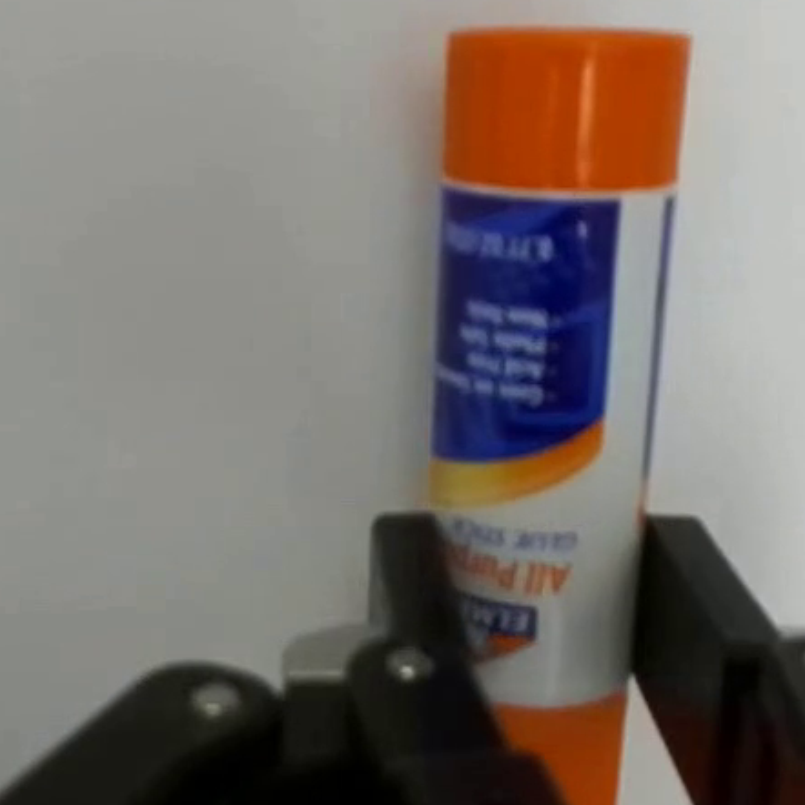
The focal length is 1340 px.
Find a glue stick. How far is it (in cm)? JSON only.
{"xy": [561, 95], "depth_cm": 14.1}
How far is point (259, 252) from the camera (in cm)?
17.7
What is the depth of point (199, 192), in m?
0.172
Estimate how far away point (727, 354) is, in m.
0.192
